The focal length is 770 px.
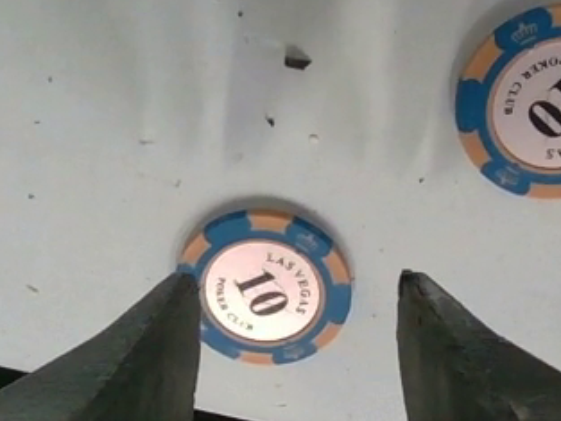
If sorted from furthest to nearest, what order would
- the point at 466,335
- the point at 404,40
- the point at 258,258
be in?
the point at 258,258
the point at 404,40
the point at 466,335

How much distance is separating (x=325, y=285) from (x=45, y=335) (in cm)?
7.1

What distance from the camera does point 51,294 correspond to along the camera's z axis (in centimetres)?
18.4

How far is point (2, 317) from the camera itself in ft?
0.619

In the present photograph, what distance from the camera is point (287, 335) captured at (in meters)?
0.179

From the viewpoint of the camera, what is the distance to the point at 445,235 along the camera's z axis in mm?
167

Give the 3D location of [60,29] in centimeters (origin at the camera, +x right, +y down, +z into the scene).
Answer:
(-4.4, -3.6, 15.5)

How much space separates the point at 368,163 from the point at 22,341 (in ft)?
0.316

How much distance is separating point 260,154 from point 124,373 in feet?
0.253

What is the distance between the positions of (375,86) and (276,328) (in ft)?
0.200

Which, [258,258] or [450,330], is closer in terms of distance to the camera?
[450,330]

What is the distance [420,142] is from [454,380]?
69mm

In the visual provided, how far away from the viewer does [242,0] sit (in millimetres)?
149

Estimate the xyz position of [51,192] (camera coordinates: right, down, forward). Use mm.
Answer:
(-51, -4, 172)

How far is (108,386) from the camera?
91mm

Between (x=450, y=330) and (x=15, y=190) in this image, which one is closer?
(x=450, y=330)

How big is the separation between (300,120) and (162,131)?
29mm

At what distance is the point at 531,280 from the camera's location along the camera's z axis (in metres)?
0.170

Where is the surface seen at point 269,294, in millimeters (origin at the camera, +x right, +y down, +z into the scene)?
(-2, 19, 175)

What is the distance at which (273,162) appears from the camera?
0.536 ft

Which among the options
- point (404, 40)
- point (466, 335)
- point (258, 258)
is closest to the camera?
point (466, 335)

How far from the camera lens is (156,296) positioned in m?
0.130

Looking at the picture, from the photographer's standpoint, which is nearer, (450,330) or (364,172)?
(450,330)
